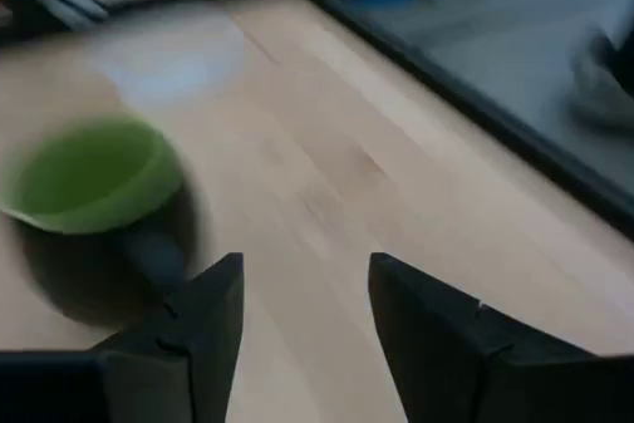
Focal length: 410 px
What is the forward (approach-axis) distance from the jaw tips to the mug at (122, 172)?
1) 25.8 cm
2) 13.4 cm
3) 3.6 cm
4) 7.0 cm
2
Estimate how far the mug sits to the left or right of the gripper tips.
1) left 9.6 cm
2) right 9.6 cm
1
